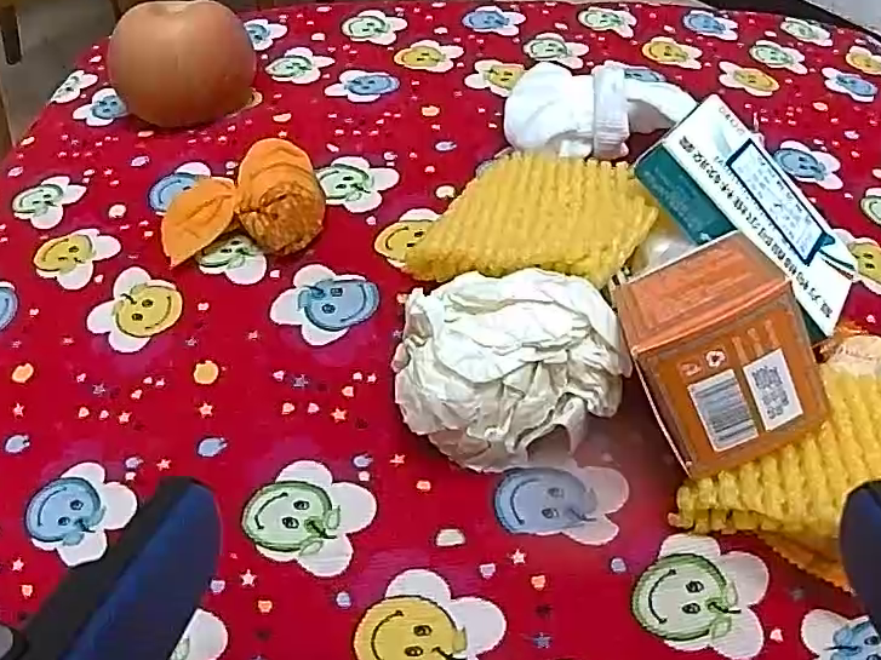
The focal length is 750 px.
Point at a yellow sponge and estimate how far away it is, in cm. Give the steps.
Pixel: (559, 214)
Edge pixels: (440, 217), (653, 221)
Size in the image = √((653 − 440)² + (221 − 217)²) = 213 px
Real size ≈ 7.6 cm
Distance from the camera = focal length × real size ÷ size in the image = 750 × 7.6 ÷ 213 = 26.8 cm
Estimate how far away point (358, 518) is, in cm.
19.8
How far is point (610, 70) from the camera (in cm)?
32.1
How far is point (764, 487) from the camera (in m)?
0.184
